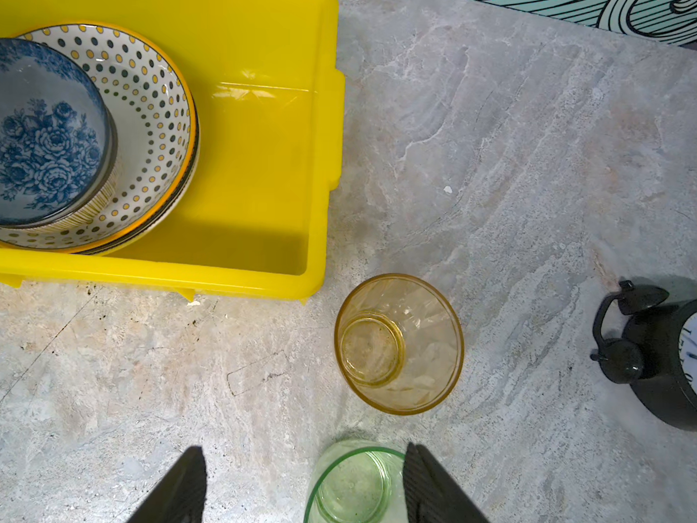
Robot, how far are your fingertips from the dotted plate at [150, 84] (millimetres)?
337

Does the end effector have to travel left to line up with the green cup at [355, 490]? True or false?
False

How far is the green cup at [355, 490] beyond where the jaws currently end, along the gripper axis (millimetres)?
106

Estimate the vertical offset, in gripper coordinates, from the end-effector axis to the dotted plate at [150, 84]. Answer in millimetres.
up by 95

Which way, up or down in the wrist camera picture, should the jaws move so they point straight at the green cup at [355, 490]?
down

